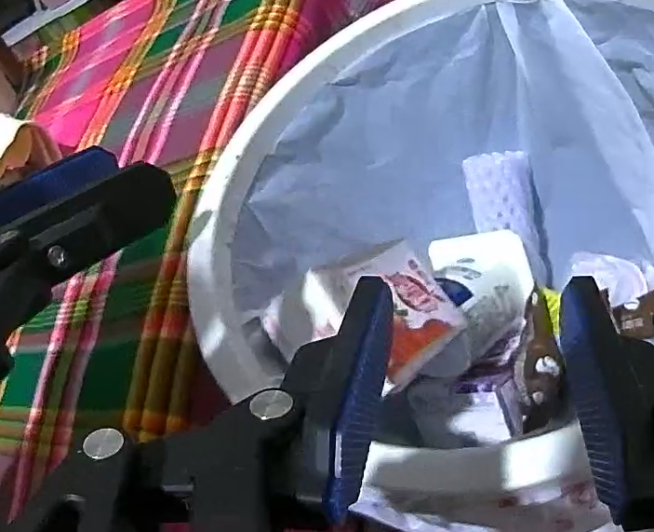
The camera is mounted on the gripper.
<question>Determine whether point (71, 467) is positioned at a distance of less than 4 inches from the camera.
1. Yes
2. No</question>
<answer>1.</answer>
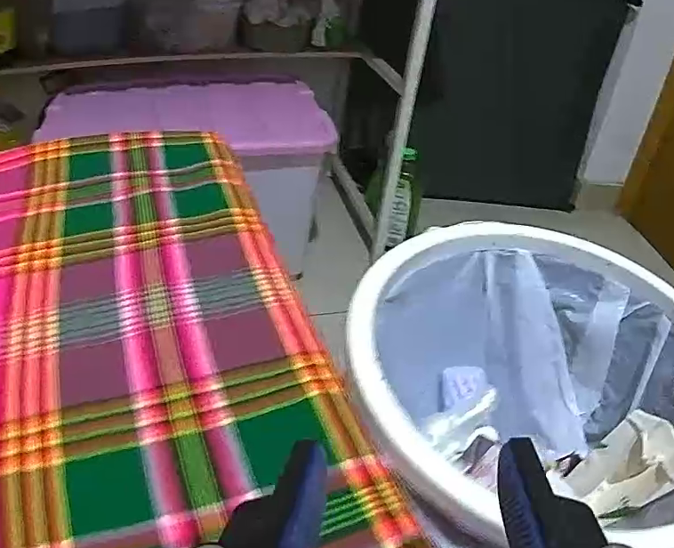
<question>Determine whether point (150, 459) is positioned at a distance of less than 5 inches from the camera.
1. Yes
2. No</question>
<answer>2.</answer>
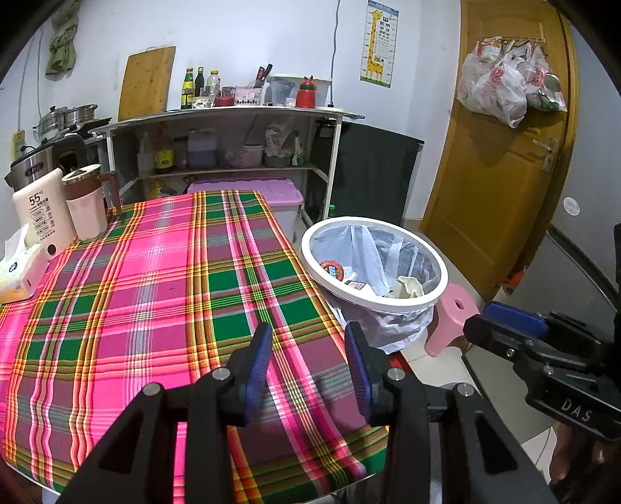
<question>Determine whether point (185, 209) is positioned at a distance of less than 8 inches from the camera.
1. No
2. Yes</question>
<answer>1.</answer>
